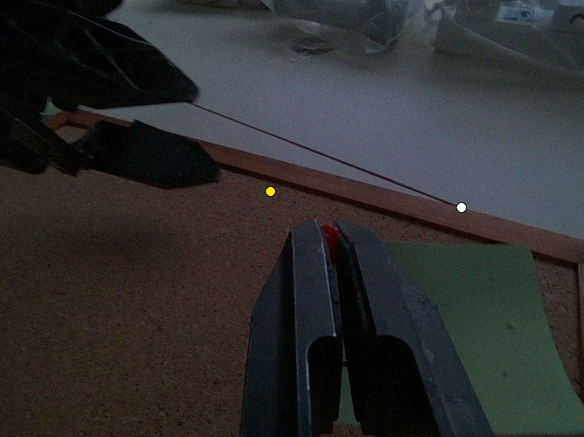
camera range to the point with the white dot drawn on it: 20.7cm
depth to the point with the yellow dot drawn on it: 21.9cm
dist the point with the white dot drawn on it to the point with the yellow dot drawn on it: 11.2cm
